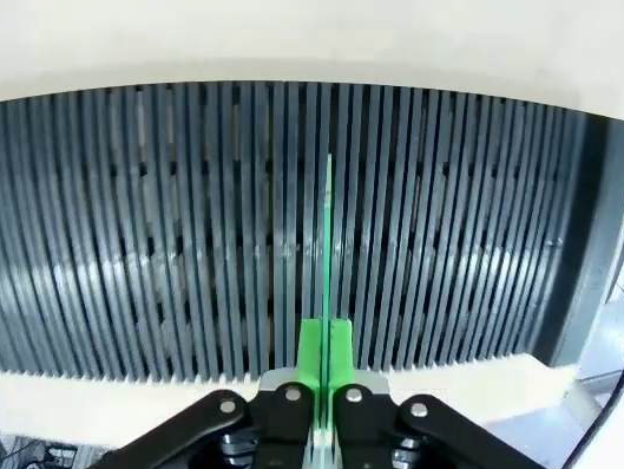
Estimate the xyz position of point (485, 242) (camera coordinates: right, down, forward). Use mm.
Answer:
(104, 5, 239)

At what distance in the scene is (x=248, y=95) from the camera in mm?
193

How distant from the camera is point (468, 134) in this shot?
0.701 ft

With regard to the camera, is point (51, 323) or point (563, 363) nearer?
point (51, 323)

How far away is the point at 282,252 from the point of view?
22.6cm

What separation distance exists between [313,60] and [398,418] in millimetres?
180

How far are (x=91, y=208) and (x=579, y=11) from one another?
0.325 m

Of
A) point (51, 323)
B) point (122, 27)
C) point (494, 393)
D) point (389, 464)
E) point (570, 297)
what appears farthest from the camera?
point (494, 393)

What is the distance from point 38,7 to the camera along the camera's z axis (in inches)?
6.88

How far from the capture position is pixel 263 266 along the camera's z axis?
0.743ft

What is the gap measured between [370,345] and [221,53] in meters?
0.194

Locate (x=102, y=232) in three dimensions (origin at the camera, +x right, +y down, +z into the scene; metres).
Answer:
(-0.112, -0.001, 0.206)

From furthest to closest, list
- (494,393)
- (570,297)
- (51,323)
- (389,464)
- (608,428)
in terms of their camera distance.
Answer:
(608,428), (494,393), (570,297), (51,323), (389,464)

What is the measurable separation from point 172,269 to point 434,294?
0.154 meters

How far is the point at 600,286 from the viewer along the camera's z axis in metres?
0.238

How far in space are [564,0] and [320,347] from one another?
260mm

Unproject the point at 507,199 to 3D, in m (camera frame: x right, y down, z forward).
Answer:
(0.116, -0.021, 0.231)

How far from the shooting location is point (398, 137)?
0.691ft

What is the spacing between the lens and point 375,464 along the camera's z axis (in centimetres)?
7.9

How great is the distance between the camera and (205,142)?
201 millimetres

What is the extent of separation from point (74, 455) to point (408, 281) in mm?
1492

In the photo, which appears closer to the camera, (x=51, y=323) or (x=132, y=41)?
(x=132, y=41)

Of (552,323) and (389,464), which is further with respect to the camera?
(552,323)
